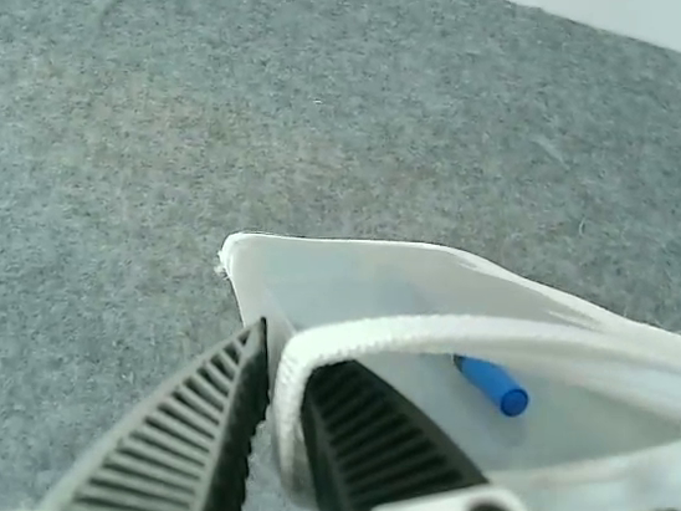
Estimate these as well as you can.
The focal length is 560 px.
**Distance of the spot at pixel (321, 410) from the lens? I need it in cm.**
10.4 cm

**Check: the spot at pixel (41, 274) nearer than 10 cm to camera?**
no

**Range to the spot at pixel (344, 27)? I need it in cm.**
37.3 cm

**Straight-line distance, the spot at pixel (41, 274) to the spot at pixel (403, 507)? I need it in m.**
0.269 m

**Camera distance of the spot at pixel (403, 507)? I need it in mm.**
75 mm

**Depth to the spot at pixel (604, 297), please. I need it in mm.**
298 mm

